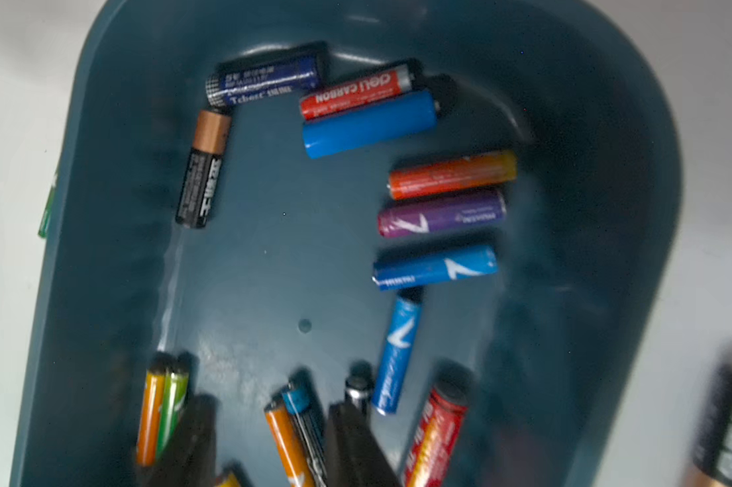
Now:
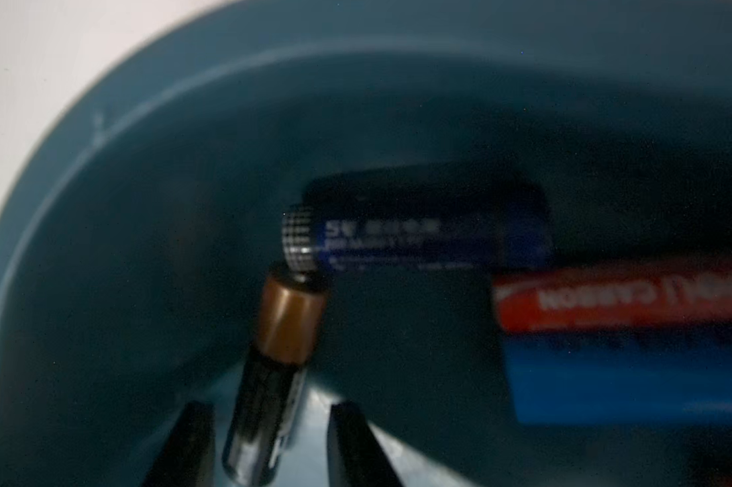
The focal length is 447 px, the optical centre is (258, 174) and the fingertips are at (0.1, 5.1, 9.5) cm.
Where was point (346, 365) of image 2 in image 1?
[237, 156]
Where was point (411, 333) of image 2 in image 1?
[268, 132]
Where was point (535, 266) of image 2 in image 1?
[314, 84]
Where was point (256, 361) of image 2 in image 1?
[193, 154]
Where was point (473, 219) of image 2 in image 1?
[288, 64]
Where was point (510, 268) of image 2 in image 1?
[306, 89]
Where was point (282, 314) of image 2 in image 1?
[207, 127]
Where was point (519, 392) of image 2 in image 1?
[308, 143]
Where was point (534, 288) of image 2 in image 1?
[314, 95]
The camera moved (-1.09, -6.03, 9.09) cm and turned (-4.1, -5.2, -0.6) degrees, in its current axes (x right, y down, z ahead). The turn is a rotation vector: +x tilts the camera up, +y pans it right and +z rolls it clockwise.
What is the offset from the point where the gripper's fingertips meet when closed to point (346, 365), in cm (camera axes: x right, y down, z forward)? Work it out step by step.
Same point in image 1: (237, 156)
Lens distortion: small
Corrected for the turn = (237, 156) rotated by (4.1, 5.2, 0.6) degrees = (278, 124)
Shift in y = 124 - 365 = -241 px
Pixels from centre = 124 - 174 = -50 px
Depth = (focal length * move down - pixels from centre * move ahead) / shift = (447 * (-6.03) - (-50) * 9.09) / (-241) = (-2695.41 - (-454.5)) / (-241) = -2240.91 / (-241) = 9.3 cm
Right of the camera: about 1.8 cm
Down from the camera: about 3.7 cm
From the fingertips = (right, down, depth) - fingertips = (1.8, 3.7, 9.3) - (0.1, 5.1, 9.5) = (1.7, -1.4, -0.2) cm
Between the fingers? maybe
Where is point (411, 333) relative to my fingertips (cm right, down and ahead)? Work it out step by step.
Same point in image 1: (268, 132)
Lens distortion: small
Corrected for the turn = (268, 132) rotated by (4.1, 5.2, 0.6) degrees = (310, 99)
Shift in y = 99 - 333 = -234 px
Pixels from centre = 99 - 174 = -75 px
Depth = (focal length * move down - pixels from centre * move ahead) / shift = (447 * (-6.03) - (-75) * 9.09) / (-234) = (-2695.41 - (-681.75)) / (-234) = -2013.66 / (-234) = 8.6 cm
Right of the camera: about 2.9 cm
Down from the camera: about 2.9 cm
From the fingertips = (right, down, depth) - fingertips = (2.9, 2.9, 8.6) - (0.1, 5.1, 9.5) = (2.8, -2.2, -0.9) cm
Between the fingers? no
